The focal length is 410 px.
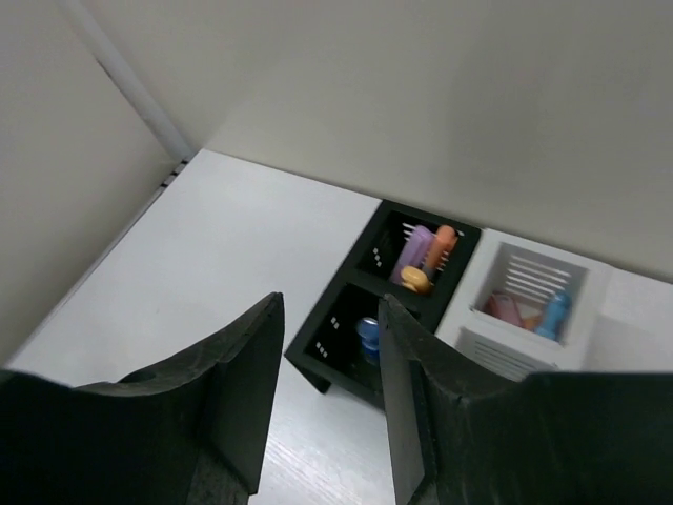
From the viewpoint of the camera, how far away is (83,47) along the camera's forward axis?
58.8cm

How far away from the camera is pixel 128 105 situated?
26.35 inches

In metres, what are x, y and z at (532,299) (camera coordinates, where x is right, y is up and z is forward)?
(0.192, -0.051, 0.423)

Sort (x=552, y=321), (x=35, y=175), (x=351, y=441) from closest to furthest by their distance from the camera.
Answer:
(x=552, y=321) → (x=351, y=441) → (x=35, y=175)

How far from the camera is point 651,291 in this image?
451mm

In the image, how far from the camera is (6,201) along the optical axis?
22.16 inches

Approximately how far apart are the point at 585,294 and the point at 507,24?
0.221m

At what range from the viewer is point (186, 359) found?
8.7 cm

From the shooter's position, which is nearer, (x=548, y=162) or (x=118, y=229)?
(x=548, y=162)

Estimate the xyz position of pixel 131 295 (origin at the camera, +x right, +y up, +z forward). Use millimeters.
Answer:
(-311, -66, 596)

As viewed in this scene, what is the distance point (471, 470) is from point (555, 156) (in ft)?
1.326

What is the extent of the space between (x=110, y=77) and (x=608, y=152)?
687mm

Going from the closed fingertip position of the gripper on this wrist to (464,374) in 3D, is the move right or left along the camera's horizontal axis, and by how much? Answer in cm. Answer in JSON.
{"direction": "right", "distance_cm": 2.8}

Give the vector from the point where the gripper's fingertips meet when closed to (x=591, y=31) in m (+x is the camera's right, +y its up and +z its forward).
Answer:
(0.179, 0.173, 0.138)

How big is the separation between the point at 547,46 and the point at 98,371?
0.615m

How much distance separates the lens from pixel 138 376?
0.077 meters

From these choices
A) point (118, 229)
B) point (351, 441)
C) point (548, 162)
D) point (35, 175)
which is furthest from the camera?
point (118, 229)

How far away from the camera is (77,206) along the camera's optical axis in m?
0.645

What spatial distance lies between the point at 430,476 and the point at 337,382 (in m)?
0.280

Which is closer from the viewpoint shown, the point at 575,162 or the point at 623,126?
the point at 623,126

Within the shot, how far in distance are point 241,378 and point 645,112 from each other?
36.6 centimetres

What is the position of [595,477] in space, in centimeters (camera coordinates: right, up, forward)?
(1.8, -1.6, 2.9)

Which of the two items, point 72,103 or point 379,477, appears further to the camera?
point 72,103

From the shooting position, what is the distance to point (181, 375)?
0.076 meters

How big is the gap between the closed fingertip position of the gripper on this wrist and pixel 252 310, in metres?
0.033

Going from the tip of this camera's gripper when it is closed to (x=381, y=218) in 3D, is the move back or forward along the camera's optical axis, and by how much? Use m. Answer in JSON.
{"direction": "forward", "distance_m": 0.268}

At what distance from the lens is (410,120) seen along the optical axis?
445mm
